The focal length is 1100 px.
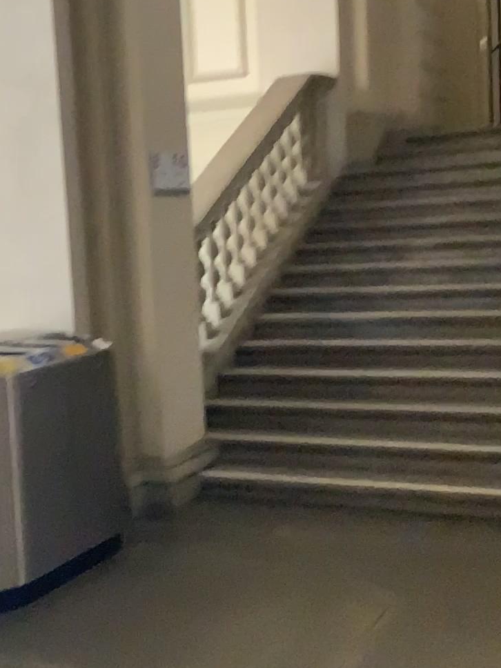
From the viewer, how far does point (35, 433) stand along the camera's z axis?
15.1ft

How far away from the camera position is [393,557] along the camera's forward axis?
4852mm

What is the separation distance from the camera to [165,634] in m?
4.12

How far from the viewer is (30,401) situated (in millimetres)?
4552

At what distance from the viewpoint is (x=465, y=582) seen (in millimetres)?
4539
